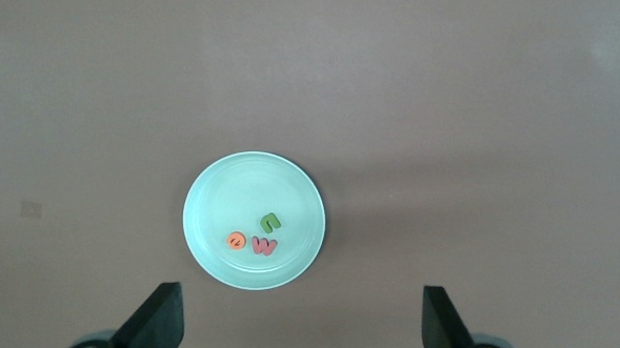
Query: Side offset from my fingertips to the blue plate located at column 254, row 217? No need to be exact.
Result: 4 inches to the left
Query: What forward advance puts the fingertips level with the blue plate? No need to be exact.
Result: About 16 inches
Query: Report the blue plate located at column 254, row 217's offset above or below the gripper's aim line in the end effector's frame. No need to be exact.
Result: 4 inches down
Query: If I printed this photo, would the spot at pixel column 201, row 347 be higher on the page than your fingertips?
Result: No
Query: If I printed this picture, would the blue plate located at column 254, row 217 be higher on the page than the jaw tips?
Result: Yes
